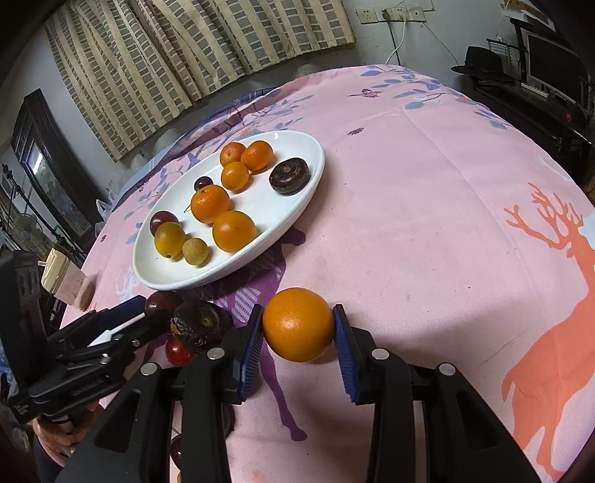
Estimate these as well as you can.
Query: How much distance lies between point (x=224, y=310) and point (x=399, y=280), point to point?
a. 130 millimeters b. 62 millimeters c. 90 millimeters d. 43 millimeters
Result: a. 130 millimeters
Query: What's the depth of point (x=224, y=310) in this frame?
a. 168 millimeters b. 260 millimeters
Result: a. 168 millimeters
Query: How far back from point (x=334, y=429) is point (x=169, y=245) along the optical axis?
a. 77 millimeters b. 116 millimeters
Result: b. 116 millimeters
